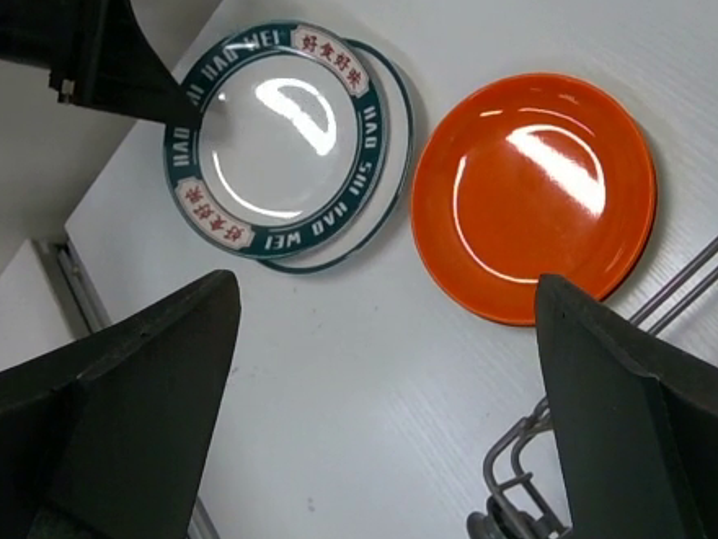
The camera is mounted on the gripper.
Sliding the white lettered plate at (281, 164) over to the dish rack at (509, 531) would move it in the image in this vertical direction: down.
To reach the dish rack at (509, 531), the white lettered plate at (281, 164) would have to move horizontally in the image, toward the right.
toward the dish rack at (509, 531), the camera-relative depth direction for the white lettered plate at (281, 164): closer
